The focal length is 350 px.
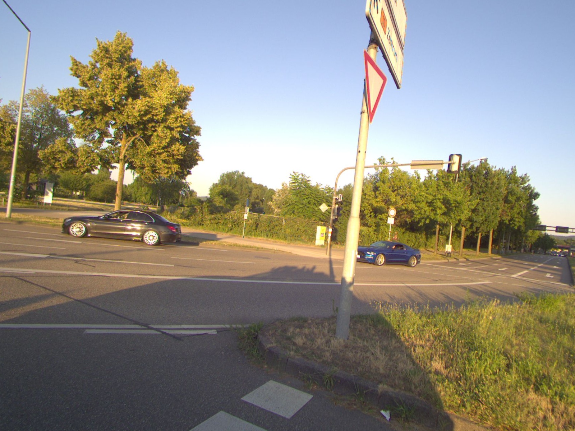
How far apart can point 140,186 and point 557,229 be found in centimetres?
7870

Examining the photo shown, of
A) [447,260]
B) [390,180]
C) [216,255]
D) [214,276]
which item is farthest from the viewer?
[390,180]

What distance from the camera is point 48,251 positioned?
414 inches

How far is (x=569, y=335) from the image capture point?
18.2 ft

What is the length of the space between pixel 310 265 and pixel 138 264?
7.32m

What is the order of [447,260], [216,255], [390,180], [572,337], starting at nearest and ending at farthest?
[572,337] < [216,255] < [447,260] < [390,180]

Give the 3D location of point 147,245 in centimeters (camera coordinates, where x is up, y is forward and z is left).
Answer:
(-127, 1588, 608)

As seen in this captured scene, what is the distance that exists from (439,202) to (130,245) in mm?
26573

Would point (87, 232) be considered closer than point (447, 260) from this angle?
Yes

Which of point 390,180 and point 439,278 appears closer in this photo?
point 439,278

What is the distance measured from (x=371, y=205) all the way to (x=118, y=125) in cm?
2153

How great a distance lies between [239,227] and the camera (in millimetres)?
31413

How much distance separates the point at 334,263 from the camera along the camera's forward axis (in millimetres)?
17710

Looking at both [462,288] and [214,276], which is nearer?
[214,276]

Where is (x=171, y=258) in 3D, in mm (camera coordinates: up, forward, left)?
(-1419, 12229, 3904)

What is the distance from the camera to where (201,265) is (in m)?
11.3

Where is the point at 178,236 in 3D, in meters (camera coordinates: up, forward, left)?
(-0.85, 15.40, 4.62)

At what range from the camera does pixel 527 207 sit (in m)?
51.2

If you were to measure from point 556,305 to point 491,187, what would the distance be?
1360 inches

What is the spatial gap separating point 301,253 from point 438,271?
7.87 meters

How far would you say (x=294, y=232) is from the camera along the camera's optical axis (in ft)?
98.6

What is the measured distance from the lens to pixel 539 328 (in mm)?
5850

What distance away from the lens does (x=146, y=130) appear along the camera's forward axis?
1918cm
